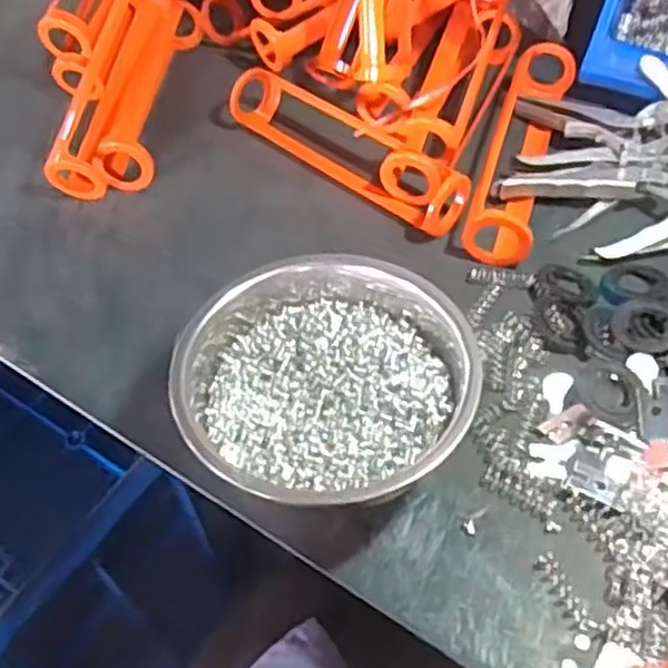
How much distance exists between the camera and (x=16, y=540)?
72.1cm

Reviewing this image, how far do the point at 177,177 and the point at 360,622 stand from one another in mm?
454

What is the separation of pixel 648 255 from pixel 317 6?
0.403 m

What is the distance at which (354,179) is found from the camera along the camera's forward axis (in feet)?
2.266

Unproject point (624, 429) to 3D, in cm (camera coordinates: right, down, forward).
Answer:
(18.9, 6.2, 50.9)

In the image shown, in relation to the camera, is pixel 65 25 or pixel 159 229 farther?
pixel 65 25

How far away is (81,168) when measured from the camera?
0.668m

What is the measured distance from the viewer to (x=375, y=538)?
1.567 feet

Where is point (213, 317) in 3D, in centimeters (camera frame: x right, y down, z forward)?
(-7.9, -1.0, 50.6)

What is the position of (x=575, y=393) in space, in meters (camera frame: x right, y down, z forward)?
(0.164, 0.041, 0.532)

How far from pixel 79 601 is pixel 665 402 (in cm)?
54.5

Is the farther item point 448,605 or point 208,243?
point 208,243

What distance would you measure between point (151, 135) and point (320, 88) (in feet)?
0.567

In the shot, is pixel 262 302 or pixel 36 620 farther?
pixel 36 620

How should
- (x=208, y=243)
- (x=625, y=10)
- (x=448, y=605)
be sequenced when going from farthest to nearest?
(x=625, y=10) > (x=208, y=243) > (x=448, y=605)

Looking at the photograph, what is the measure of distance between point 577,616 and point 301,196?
0.398 metres

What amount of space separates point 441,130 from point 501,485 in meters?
0.323

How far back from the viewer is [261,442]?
0.478m

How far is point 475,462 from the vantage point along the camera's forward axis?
50.8 centimetres

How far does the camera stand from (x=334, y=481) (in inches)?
17.87

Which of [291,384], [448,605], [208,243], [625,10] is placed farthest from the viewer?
[625,10]

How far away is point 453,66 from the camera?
74.5cm

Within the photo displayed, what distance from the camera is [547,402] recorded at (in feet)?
1.747
